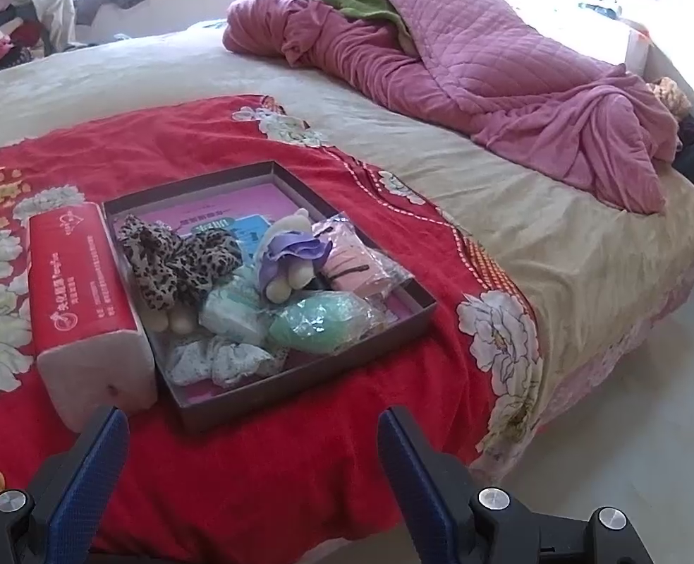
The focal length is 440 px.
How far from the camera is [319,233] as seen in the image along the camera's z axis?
387mm

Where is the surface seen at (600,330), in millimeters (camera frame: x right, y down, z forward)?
(329, 57, 488)

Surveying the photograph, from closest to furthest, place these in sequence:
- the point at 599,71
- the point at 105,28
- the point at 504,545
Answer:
the point at 504,545 < the point at 599,71 < the point at 105,28

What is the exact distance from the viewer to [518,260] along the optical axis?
1.552ft

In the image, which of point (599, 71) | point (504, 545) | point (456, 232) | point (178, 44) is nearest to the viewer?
point (504, 545)

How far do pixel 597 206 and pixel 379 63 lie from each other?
0.558 metres

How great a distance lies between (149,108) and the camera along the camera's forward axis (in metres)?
0.741

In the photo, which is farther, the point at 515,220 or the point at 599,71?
the point at 599,71

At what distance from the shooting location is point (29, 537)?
0.057 meters

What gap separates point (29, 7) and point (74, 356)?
9.069 feet

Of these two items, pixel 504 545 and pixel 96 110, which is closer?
pixel 504 545

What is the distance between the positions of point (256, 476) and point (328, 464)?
0.166ft

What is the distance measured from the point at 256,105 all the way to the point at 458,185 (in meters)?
0.421

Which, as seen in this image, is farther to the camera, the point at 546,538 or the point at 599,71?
the point at 599,71

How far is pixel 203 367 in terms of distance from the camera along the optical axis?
0.296 metres

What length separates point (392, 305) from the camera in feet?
1.302

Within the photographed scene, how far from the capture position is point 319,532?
0.971 ft

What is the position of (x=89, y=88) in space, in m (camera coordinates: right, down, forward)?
(-0.652, -0.529, 0.925)

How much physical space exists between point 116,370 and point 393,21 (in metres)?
1.077

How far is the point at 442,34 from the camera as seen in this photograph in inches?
36.23

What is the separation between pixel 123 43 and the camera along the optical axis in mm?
1435

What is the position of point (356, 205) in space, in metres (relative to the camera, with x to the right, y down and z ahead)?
(0.013, -0.092, 0.529)

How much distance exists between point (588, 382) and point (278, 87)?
2.806ft
